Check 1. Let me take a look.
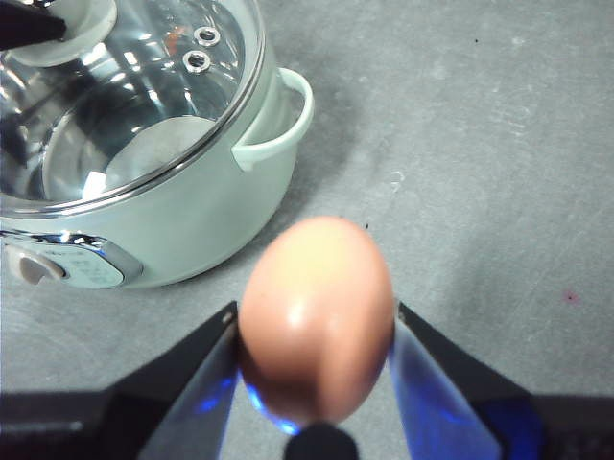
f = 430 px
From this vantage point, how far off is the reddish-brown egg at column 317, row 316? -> 9.9 centimetres
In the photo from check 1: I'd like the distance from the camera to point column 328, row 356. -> 9.8 centimetres
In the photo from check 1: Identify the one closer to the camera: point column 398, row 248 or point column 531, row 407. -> point column 531, row 407
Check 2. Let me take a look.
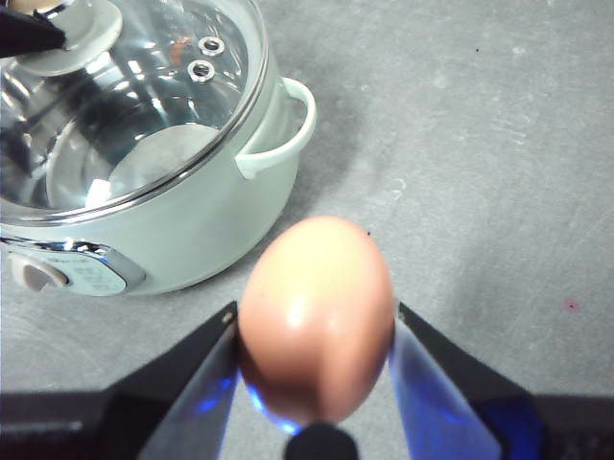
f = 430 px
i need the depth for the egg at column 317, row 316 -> 9.9 centimetres
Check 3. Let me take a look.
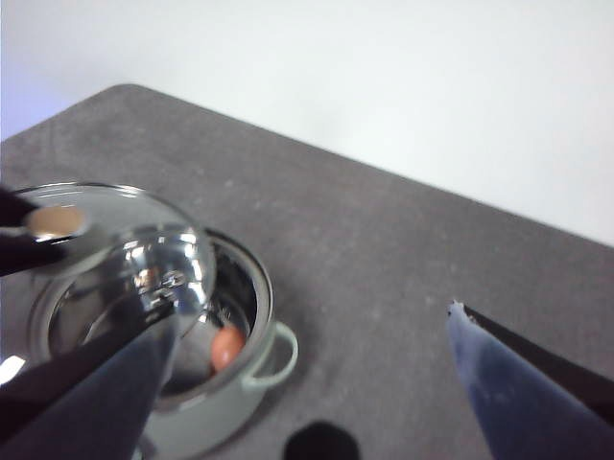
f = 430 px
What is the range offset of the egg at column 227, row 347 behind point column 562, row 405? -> 37.9 centimetres
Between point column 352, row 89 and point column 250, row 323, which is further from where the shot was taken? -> point column 352, row 89
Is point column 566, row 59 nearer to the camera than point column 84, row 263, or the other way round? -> point column 84, row 263
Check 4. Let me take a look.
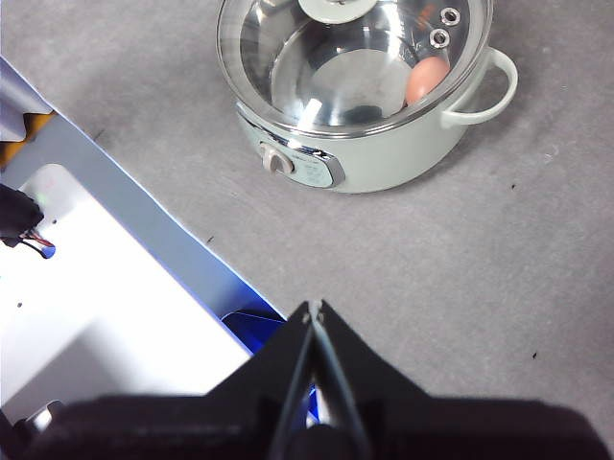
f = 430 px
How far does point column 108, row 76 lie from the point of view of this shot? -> 59.5 centimetres
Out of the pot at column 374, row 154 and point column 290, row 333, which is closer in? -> point column 290, row 333
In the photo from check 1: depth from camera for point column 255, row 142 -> 27.9 centimetres
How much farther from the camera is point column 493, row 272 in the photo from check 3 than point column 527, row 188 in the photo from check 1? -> 33.1 centimetres
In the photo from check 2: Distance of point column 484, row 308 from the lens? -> 32.7 centimetres
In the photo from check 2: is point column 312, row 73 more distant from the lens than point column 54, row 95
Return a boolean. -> true
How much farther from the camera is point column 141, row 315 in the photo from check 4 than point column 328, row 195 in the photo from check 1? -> 9.4 centimetres
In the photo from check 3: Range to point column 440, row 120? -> 75.7 centimetres
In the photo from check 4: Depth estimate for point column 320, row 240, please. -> 47.0 centimetres
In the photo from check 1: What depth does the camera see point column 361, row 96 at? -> 43.5 centimetres
